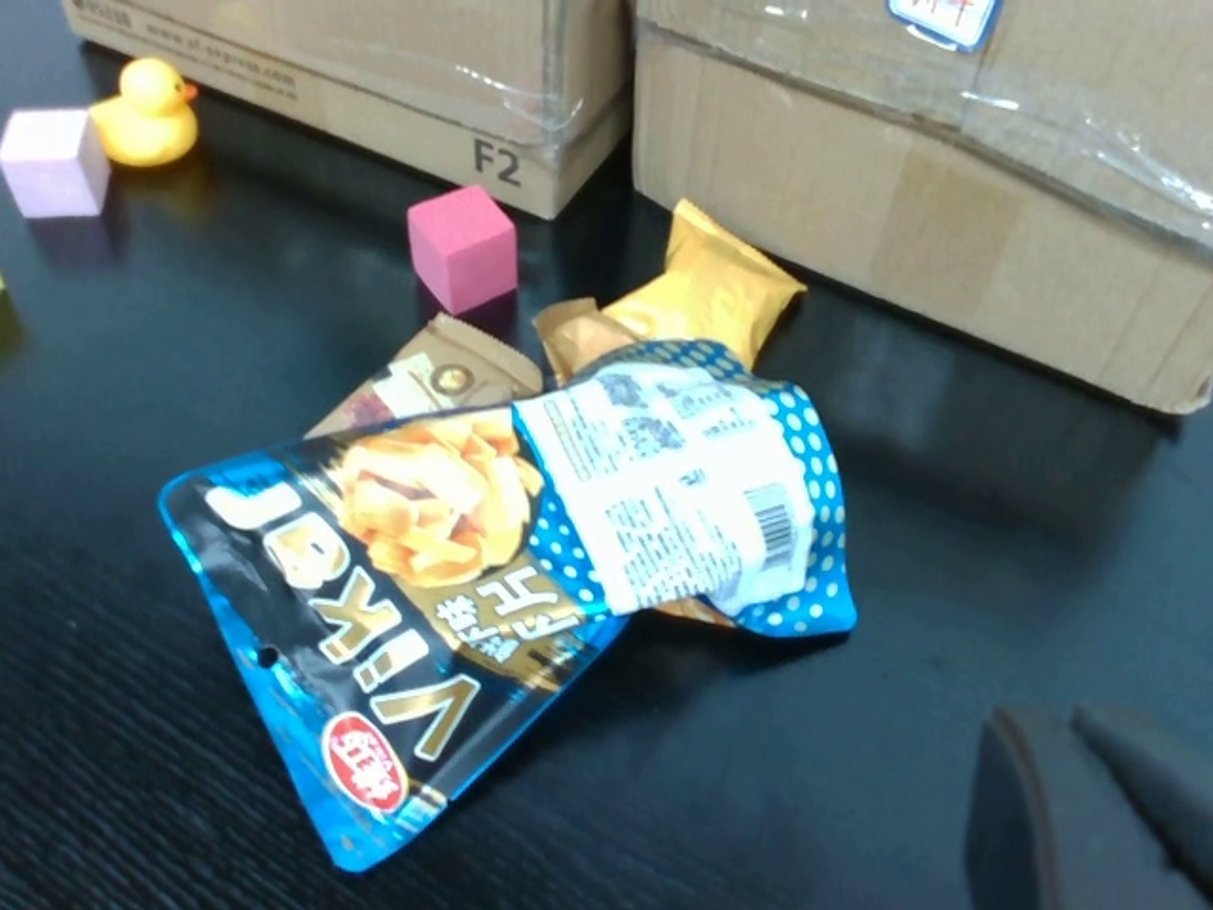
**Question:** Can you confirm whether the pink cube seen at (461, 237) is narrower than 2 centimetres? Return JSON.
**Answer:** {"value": false}

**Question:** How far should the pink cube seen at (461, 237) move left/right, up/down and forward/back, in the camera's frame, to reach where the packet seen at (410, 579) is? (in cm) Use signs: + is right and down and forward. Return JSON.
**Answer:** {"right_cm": -0.3, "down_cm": 14.3, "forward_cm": -12.1}

